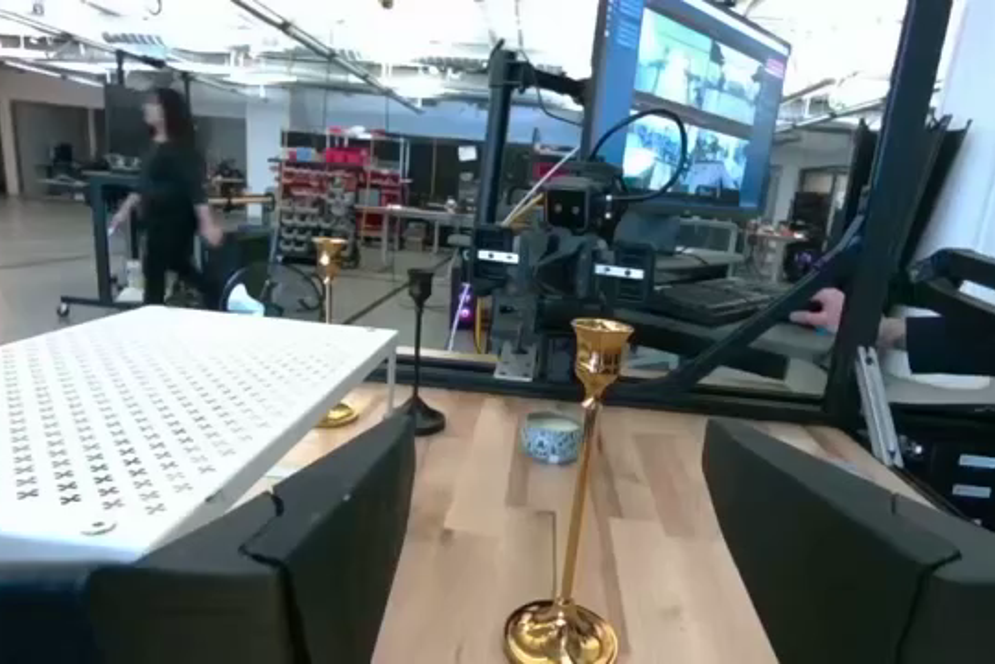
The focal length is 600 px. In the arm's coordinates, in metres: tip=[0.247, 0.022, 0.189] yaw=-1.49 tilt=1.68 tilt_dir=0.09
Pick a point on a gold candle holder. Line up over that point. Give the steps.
Gold candle holder: at (553, 633)
Spot straight below the gripper: below the image
Gap right in the image ≈ 0.032 m
Gap up in the image ≈ 0.199 m
Image right, in the arm's axes = (cos(yaw), sin(yaw)) = (cos(-1.49), sin(-1.49)) = (0.081, -0.997)
Image up, in the arm's axes = (-sin(yaw), cos(yaw)) = (0.997, 0.081)
Move = gap right · image right + gap up · image up = 0.032 · (0.081, -0.997) + 0.199 · (0.997, 0.081) = (0.201, -0.016) m
Goal = tip + move = (0.247, 0.022) + (0.201, -0.016) = (0.448, 0.006) m
Distance to move = √(0.201² + (-0.016)²) = 0.202 m
Already lined up (within 0.02 m)? 0.202 ≥ 0.02, so no
